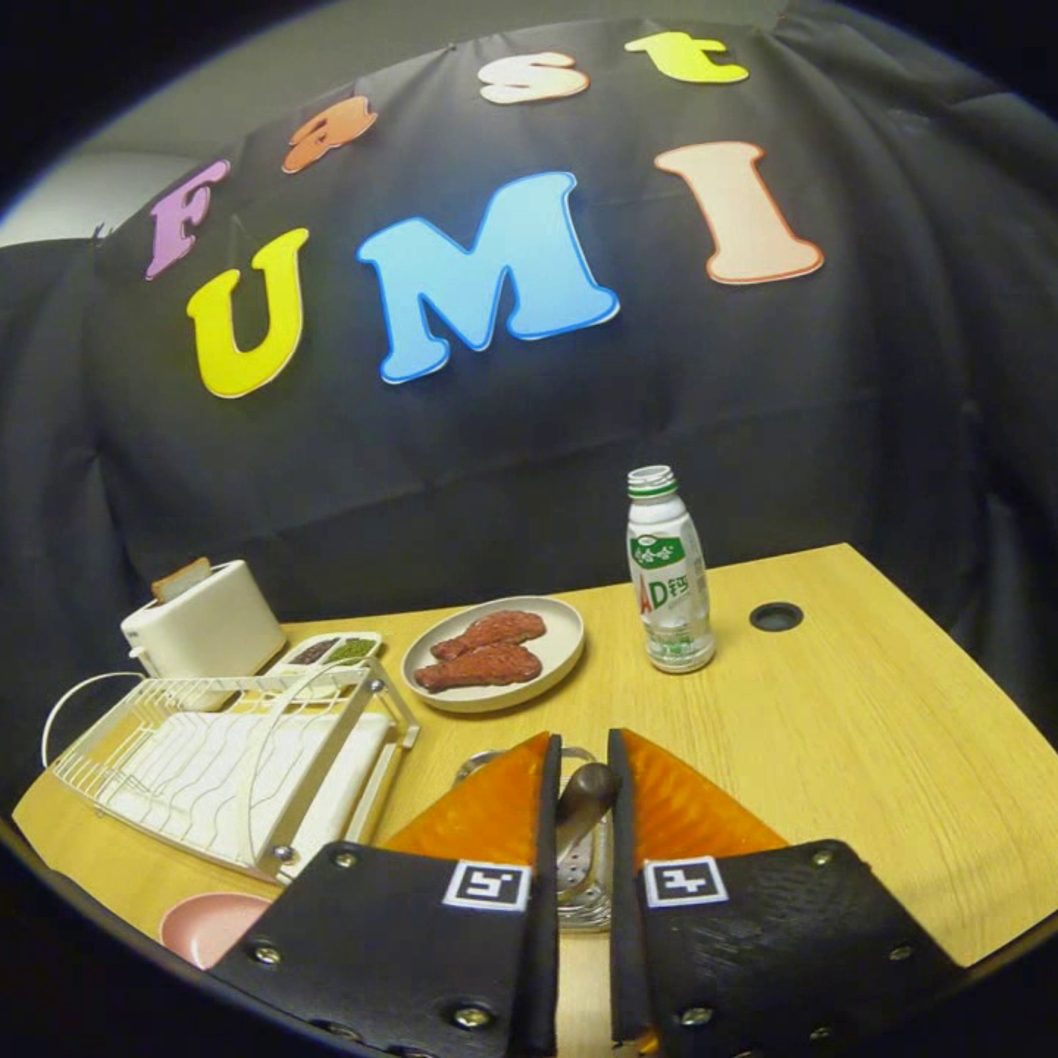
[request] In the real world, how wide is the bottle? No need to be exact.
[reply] About 6 cm.
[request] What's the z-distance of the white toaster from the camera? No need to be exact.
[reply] I'd estimate 46 cm.
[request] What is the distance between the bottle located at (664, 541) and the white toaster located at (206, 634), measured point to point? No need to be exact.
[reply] About 57 cm.
